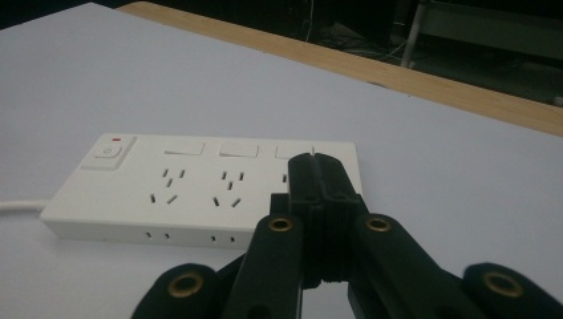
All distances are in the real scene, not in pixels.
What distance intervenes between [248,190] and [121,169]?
0.099 meters

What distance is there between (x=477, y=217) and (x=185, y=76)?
33.2cm

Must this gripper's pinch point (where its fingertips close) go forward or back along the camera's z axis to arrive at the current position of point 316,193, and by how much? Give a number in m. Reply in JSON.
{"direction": "back", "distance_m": 0.030}

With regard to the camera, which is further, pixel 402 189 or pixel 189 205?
pixel 402 189

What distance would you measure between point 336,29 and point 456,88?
1.773 meters

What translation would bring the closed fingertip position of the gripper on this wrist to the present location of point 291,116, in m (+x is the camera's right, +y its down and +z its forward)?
(0.002, -0.053, 0.183)

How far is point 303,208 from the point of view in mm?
77

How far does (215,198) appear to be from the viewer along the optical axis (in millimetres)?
197

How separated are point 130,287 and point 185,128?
0.500 feet

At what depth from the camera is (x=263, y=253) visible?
0.063 meters

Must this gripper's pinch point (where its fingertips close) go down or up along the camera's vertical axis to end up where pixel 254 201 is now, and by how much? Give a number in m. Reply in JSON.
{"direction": "down", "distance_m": 0.019}

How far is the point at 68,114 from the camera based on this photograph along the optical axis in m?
0.300

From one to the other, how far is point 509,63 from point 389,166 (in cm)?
199.2

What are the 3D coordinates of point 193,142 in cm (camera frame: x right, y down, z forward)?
(-7.0, -1.4, 23.2)

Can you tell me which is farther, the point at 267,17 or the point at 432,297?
the point at 267,17

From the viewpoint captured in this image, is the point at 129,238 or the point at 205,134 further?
the point at 205,134

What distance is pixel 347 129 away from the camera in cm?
28.1

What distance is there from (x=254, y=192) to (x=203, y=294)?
14.5 centimetres

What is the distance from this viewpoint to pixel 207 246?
19.6cm

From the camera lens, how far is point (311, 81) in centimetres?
34.0

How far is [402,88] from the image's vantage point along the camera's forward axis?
1.175 feet

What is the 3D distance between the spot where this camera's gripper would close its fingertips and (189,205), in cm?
10.8

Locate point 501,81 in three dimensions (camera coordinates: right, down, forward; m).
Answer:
(1.205, -0.429, 1.559)

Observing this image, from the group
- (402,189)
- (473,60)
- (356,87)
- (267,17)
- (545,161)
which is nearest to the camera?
(402,189)

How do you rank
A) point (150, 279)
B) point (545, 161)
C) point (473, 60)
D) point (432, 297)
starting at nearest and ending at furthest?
point (432, 297) < point (150, 279) < point (545, 161) < point (473, 60)

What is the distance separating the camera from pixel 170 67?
368mm

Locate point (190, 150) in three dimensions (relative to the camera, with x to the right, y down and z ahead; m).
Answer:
(-0.070, -0.008, 0.226)
